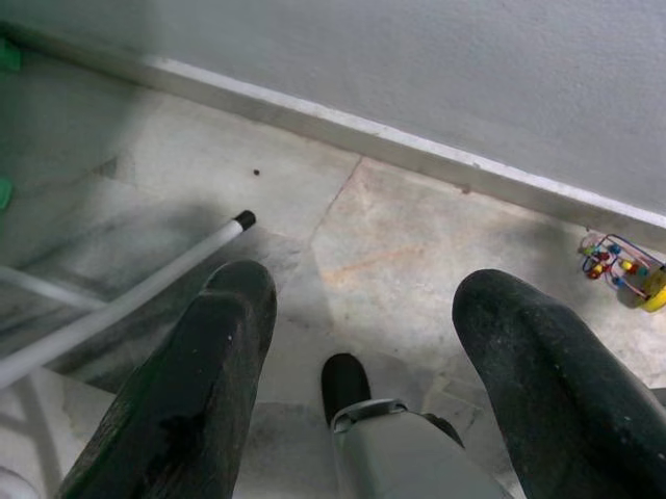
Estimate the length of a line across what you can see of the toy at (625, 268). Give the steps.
Physical span ≈ 7.4 cm
Edges: (615, 288), (638, 247)
Span in the image = √((638 - 615)² + (288 - 247)²) = 47 px
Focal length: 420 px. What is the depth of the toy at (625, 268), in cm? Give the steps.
Depth = focal length · physical span / span in the image = 420 · 7.4 / 47 = 66.1 cm
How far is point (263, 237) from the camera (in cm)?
69.3
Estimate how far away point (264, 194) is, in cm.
70.5
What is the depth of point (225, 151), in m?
0.722
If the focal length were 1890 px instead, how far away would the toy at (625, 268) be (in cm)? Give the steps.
Depth = focal length · physical span / span in the image = 1890 · 7.4 / 47 = 297.6 cm
